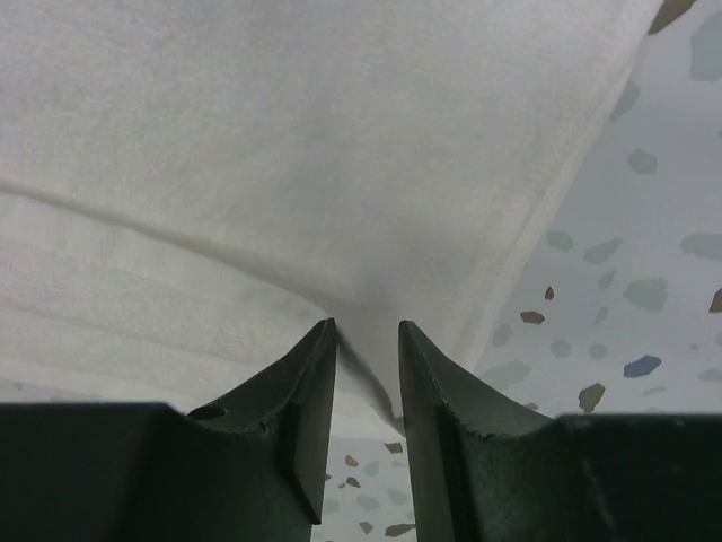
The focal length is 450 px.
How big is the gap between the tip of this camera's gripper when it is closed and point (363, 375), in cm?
5.2

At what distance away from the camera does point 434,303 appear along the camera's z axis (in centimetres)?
17.4

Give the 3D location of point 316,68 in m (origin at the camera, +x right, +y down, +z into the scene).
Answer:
(-0.016, -0.061, 0.129)

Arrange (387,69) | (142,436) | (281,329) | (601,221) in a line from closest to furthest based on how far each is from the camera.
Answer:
(142,436), (387,69), (601,221), (281,329)

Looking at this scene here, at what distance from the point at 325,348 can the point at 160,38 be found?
3.85 inches

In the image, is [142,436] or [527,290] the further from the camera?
[527,290]

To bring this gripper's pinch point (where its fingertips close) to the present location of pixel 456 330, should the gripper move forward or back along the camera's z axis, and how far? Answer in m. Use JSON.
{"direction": "forward", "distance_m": 0.032}

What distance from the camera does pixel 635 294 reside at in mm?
173

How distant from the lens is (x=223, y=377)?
19.6cm

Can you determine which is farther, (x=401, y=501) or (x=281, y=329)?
(x=401, y=501)

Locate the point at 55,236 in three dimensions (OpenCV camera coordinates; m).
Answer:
(-0.111, -0.015, 0.154)

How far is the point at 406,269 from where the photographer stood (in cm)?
16.6

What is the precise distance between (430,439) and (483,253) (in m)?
0.101

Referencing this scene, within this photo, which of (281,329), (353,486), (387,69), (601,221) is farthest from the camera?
(353,486)

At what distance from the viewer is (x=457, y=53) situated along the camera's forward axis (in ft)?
0.418

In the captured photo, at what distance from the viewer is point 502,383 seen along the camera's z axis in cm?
19.8

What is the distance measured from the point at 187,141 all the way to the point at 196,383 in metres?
0.110

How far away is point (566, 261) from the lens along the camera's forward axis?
165 millimetres

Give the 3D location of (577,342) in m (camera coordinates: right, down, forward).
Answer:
(0.087, 0.027, 0.186)

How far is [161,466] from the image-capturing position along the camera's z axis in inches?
1.34

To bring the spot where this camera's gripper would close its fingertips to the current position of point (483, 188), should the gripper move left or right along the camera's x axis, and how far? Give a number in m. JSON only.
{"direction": "right", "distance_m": 0.040}

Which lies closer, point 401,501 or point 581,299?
point 581,299

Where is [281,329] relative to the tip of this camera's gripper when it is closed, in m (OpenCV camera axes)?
(-0.035, 0.003, 0.031)

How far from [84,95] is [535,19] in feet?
0.433

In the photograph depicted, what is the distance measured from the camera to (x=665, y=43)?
126mm

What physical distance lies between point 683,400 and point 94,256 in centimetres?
25.9

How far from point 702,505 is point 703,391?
0.220m
